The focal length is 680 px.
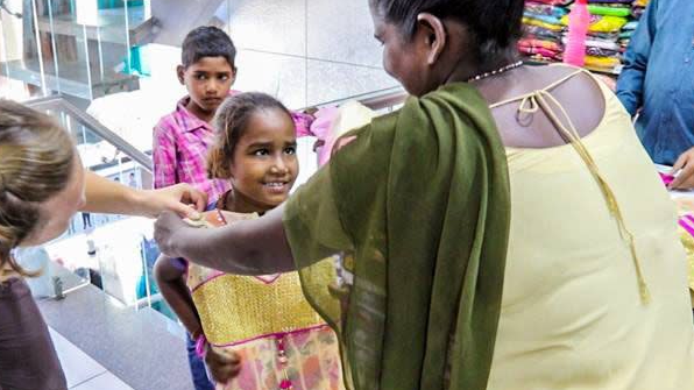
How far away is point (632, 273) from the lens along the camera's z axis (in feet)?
2.70

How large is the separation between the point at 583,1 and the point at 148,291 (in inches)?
97.1

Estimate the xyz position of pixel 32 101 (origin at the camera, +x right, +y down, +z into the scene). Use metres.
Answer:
(-1.15, -0.34, 2.46)

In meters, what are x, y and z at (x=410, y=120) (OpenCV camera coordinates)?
(0.07, -0.08, 0.77)

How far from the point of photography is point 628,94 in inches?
93.1

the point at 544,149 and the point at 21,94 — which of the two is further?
the point at 21,94

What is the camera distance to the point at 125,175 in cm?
269

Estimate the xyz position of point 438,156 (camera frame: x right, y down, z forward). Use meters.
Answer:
(0.10, -0.04, 0.76)

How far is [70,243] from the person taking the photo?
2.85m

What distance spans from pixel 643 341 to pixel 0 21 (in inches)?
148

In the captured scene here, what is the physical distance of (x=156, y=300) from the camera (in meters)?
2.56

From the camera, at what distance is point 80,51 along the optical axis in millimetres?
3645

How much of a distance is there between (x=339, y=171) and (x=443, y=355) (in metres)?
0.25

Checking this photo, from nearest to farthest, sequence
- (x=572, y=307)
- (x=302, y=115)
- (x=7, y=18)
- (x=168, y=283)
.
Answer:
(x=572, y=307) < (x=168, y=283) < (x=302, y=115) < (x=7, y=18)

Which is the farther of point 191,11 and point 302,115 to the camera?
point 191,11

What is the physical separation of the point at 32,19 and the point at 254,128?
2.81 metres

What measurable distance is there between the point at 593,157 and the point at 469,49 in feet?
0.65

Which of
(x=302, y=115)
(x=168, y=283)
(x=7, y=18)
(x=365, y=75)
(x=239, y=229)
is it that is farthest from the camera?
(x=365, y=75)

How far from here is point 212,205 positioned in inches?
63.1

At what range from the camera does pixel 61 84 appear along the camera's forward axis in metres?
3.76

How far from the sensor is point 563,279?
768 millimetres

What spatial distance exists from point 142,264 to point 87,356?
392mm

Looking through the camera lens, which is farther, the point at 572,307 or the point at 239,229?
the point at 239,229
